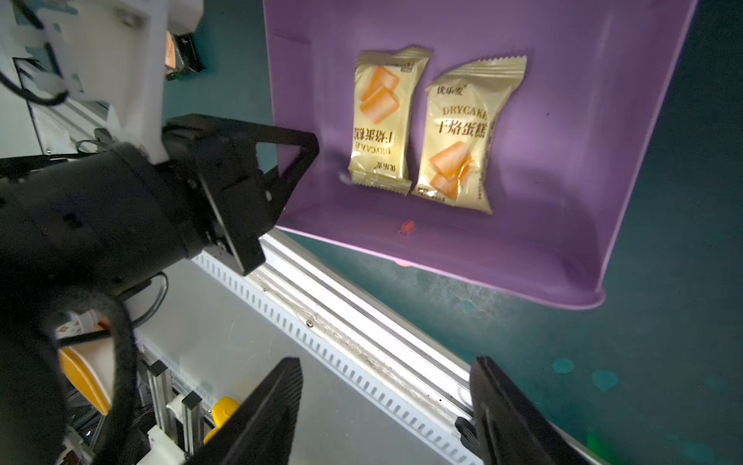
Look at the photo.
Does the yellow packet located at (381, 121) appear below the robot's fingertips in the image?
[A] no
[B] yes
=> A
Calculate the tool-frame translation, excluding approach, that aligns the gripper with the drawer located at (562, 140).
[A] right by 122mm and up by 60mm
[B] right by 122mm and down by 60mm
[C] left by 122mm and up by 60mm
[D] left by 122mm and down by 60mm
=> A
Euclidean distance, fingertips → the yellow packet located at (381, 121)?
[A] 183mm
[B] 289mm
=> A
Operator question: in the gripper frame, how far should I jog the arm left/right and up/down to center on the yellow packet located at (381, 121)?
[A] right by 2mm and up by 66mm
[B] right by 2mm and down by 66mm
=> A
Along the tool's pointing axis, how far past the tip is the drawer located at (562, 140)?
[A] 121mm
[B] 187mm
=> A
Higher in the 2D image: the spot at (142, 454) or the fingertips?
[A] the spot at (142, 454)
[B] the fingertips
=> B
